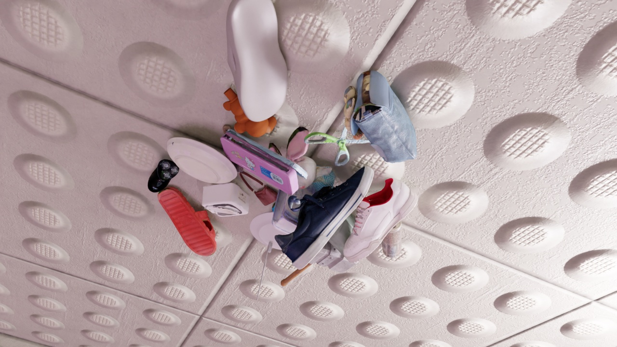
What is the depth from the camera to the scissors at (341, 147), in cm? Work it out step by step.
Edges: (309, 133), (348, 162)
Physical span across the line of sight: about 10.7 cm
Apparent span = sqrt((348 - 309)^2 + (162 - 133)^2) = 49 px
Focal length: about 440 px
Distance from the camera = focal length * physical span / apparent span = 440 * 10.7 / 49 = 96.1 cm
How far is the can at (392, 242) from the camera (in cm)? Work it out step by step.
Edges: (396, 224), (396, 256)
Physical span across the line of sight: about 8.8 cm
Apparent span = 256 - 224 = 32 px
Distance from the camera = focal length * physical span / apparent span = 440 * 8.8 / 32 = 121.0 cm
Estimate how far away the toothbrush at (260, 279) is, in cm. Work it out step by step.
Edges: (271, 241), (256, 299)
Physical span across the line of sight: about 17.2 cm
Apparent span = sqrt((271 - 256)^2 + (299 - 241)^2) = 60 px
Distance from the camera = focal length * physical span / apparent span = 440 * 17.2 / 60 = 126.1 cm
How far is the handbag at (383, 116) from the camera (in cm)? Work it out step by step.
Edges: (361, 73), (413, 159)
Physical span across the line of sight: about 19.9 cm
Apparent span = sqrt((413 - 361)^2 + (159 - 73)^2) = 100 px
Distance from the camera = focal length * physical span / apparent span = 440 * 19.9 / 100 = 87.6 cm
